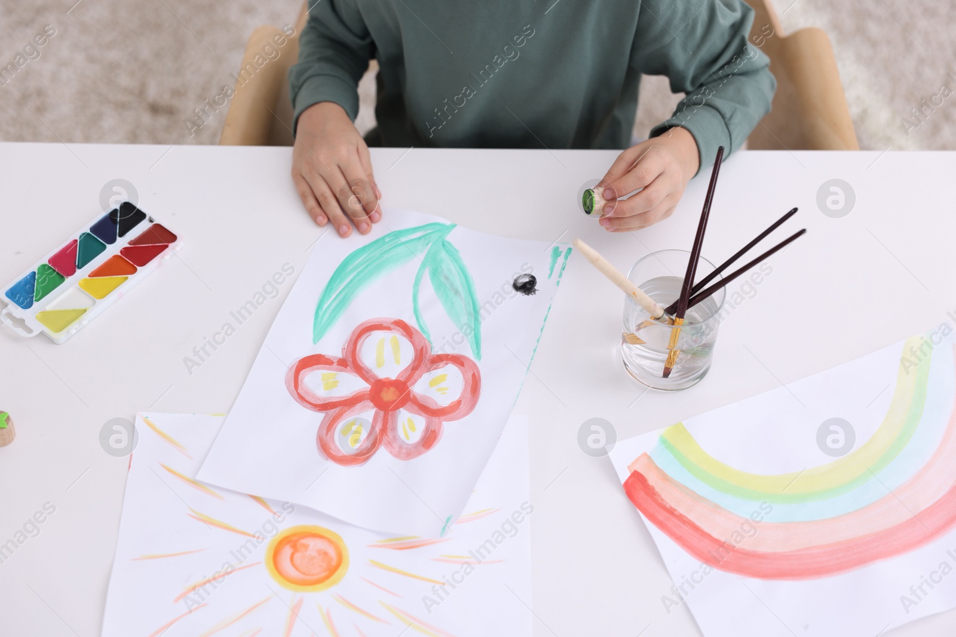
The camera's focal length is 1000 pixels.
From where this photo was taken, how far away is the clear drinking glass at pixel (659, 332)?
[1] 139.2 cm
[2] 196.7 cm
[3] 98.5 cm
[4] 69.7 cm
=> [4]
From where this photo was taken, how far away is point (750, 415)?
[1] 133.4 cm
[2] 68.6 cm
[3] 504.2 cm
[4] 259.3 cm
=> [2]
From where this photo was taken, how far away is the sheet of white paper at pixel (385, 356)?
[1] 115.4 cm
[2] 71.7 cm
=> [2]
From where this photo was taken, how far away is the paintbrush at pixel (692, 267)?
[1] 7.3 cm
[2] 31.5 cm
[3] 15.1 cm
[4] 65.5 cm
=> [4]
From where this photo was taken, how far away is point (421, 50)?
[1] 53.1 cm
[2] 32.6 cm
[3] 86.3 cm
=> [3]
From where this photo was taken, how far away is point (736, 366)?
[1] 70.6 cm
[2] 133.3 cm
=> [1]
